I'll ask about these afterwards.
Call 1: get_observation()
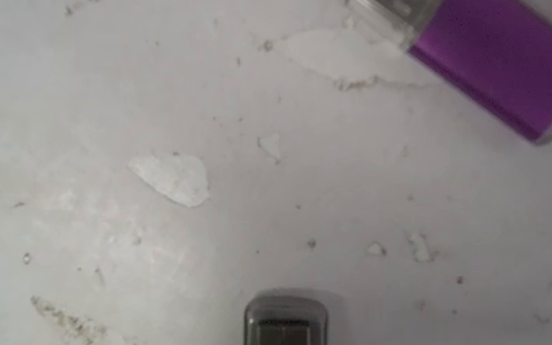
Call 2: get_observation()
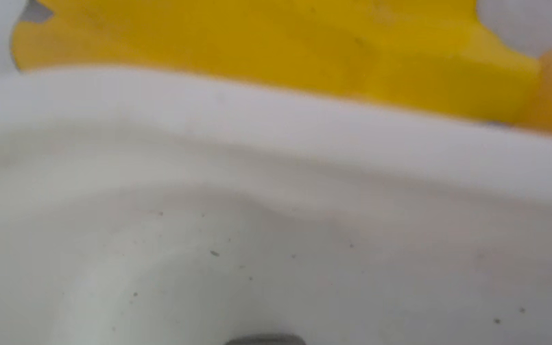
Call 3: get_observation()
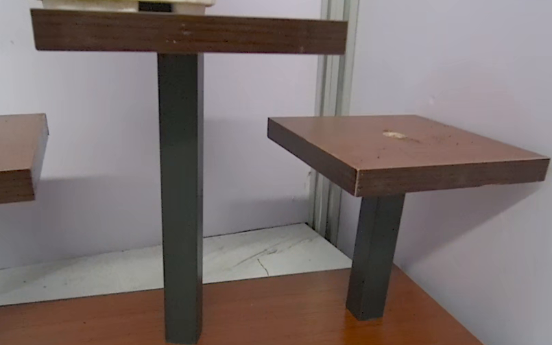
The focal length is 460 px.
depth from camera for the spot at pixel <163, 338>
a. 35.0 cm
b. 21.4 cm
a. 35.0 cm
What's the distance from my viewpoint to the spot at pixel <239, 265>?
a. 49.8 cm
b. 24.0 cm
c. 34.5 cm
a. 49.8 cm
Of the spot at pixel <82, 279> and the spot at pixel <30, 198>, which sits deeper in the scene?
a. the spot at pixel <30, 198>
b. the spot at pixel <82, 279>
b. the spot at pixel <82, 279>
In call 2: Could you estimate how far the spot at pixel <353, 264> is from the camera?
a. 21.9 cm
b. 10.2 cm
b. 10.2 cm
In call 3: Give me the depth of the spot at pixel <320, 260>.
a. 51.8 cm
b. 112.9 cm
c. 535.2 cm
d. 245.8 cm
a. 51.8 cm
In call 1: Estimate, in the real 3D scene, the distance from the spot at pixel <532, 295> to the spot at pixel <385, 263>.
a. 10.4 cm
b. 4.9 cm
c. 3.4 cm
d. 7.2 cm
c. 3.4 cm
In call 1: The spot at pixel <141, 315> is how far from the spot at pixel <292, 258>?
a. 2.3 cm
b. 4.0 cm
b. 4.0 cm
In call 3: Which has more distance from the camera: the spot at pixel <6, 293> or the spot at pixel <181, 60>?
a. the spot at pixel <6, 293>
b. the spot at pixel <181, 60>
a. the spot at pixel <6, 293>
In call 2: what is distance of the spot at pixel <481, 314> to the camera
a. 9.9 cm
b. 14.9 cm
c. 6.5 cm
a. 9.9 cm
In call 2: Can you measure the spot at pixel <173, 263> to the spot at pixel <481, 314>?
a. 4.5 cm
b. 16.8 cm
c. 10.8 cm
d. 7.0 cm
d. 7.0 cm
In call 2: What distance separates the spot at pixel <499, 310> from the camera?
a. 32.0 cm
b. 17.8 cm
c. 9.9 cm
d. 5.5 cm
c. 9.9 cm
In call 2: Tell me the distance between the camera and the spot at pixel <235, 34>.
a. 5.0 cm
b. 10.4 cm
b. 10.4 cm
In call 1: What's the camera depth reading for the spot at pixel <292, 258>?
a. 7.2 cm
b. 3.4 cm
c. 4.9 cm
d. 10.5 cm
d. 10.5 cm
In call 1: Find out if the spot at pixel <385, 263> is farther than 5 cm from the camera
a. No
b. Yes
b. Yes
